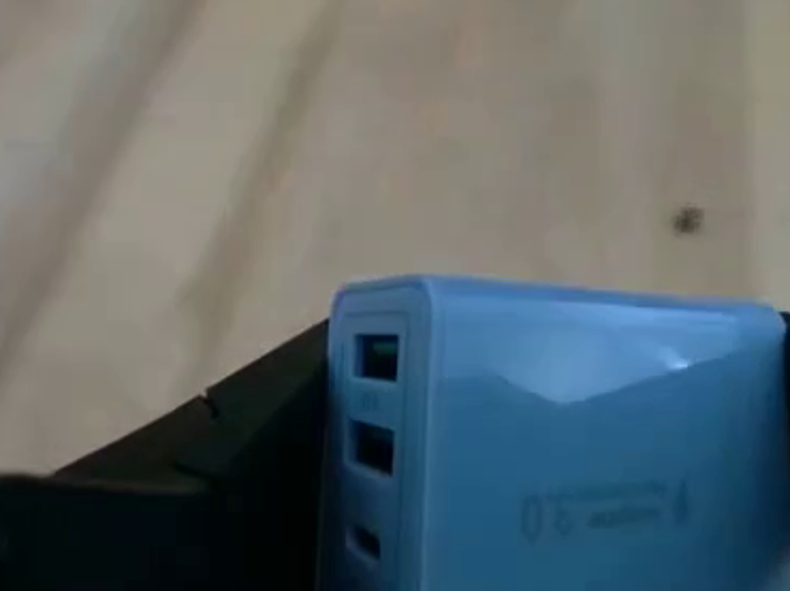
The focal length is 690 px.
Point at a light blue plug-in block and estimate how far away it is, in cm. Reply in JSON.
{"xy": [560, 461], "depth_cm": 7.4}
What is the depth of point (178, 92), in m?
0.23
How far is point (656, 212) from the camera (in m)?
0.27
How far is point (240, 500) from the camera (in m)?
0.06
